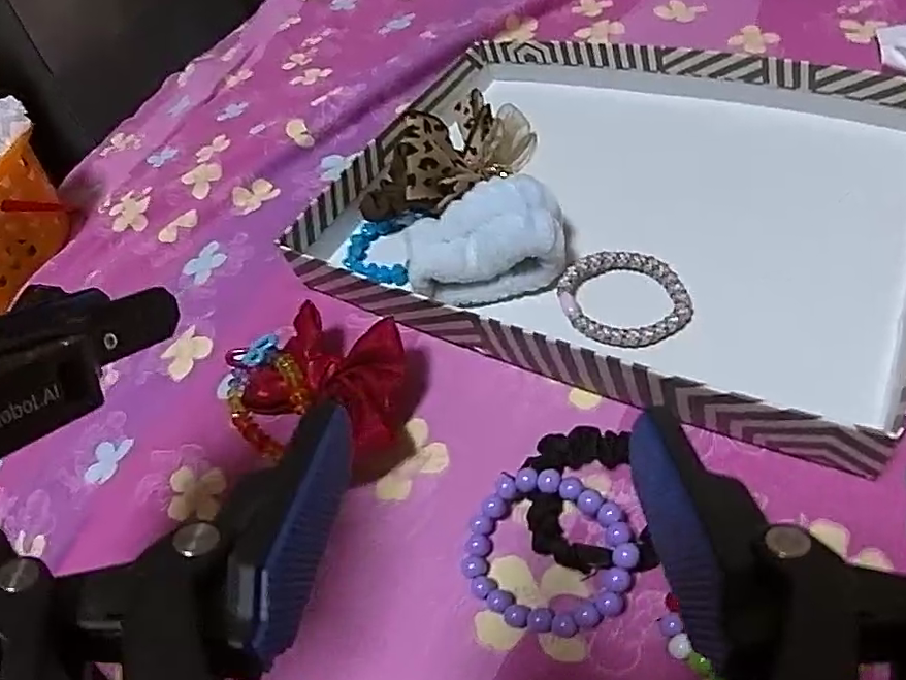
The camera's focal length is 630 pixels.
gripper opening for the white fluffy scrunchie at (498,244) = 56 mm
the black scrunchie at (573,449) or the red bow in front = The black scrunchie
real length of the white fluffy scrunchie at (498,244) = 81 mm
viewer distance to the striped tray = 186 mm
